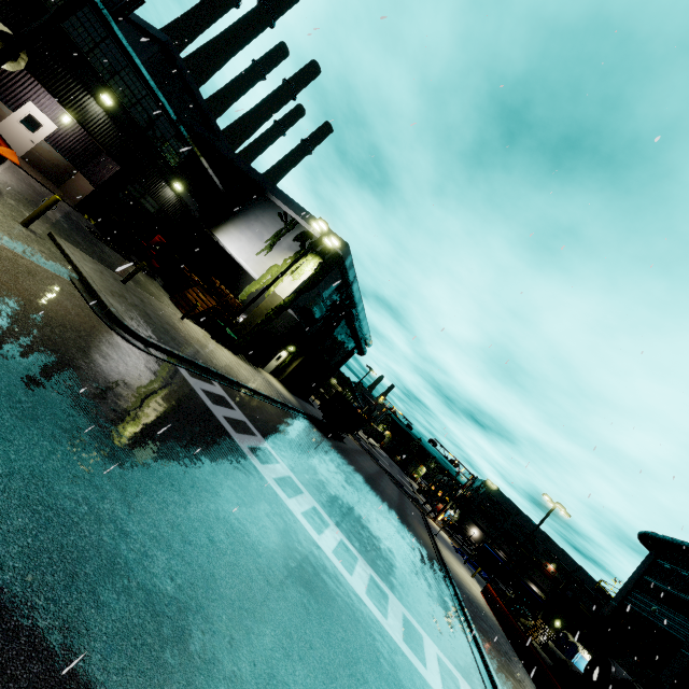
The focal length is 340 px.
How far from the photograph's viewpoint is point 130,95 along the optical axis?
18047mm

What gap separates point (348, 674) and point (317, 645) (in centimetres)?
80

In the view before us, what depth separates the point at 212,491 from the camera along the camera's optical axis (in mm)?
7414

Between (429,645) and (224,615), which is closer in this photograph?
(224,615)

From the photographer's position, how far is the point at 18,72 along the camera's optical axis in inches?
632

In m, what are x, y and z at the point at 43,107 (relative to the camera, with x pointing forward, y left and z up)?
(17.39, 15.19, 11.98)

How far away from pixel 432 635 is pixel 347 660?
6.82 m

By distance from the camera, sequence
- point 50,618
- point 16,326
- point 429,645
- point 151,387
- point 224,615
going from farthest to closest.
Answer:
point 429,645 > point 151,387 > point 16,326 > point 224,615 > point 50,618

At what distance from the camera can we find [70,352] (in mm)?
7234

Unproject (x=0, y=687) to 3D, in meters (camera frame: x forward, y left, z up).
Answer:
(2.62, 2.62, -2.61)

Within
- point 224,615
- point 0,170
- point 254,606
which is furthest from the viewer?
point 0,170

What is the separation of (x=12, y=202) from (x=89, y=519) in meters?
12.6

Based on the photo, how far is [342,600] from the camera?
829 cm

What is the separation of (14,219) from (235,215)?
17448 mm

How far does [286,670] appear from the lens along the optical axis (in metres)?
5.08

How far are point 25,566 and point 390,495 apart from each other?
3436 centimetres

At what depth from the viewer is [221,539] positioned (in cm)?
630

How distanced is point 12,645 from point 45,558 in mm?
879

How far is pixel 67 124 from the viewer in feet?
60.6

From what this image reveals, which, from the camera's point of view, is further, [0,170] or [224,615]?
[0,170]

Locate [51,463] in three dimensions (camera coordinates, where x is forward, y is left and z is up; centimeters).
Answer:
(462, 393, -159)

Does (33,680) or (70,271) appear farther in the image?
(70,271)

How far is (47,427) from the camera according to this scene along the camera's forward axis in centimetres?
507
